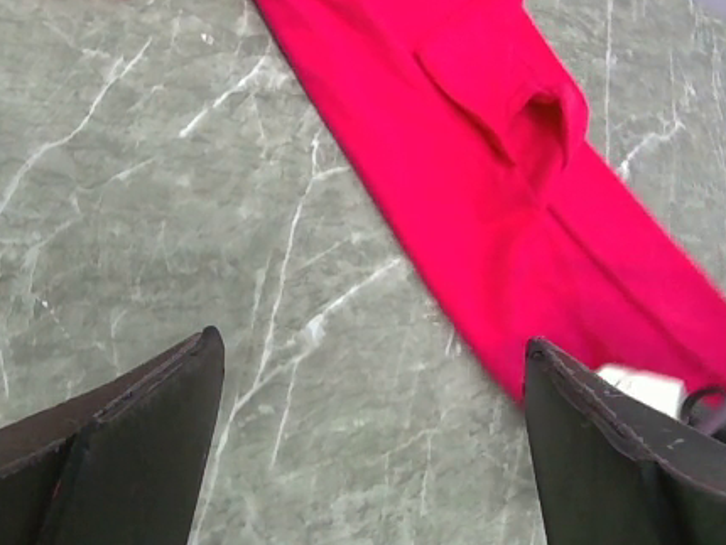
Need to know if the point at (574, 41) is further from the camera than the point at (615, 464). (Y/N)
Y
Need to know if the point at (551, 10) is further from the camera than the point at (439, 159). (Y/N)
Y
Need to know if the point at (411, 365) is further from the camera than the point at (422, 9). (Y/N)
N
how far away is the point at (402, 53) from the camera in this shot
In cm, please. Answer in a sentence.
The depth at the point at (402, 53) is 45.7 centimetres.
